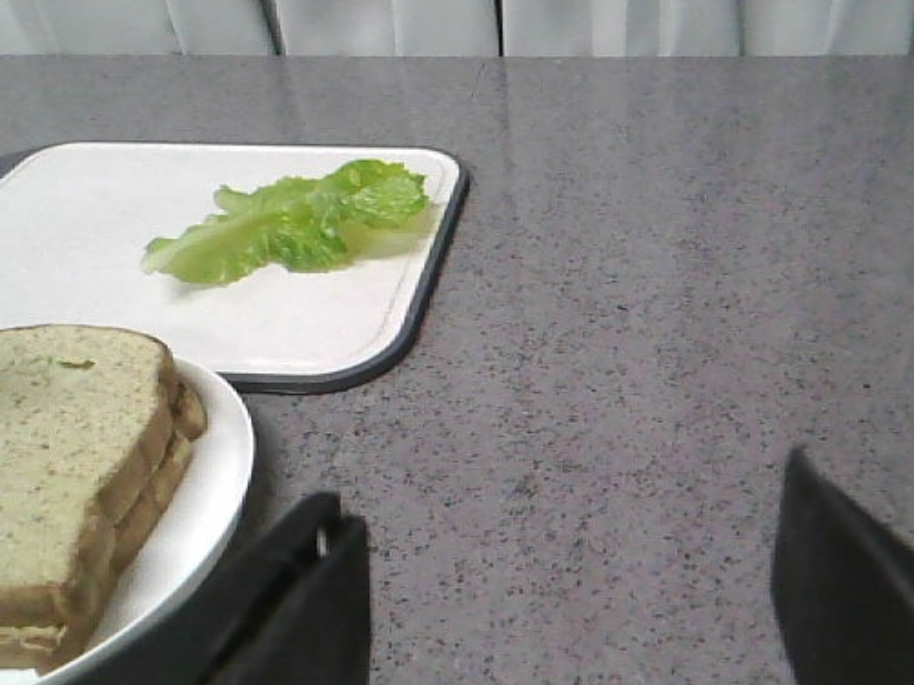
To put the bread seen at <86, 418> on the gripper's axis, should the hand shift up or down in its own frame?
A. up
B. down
B. down
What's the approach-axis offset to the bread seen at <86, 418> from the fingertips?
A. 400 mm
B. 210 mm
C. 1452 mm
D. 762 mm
B. 210 mm
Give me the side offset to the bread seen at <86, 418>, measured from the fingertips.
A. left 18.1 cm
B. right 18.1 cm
A. left 18.1 cm
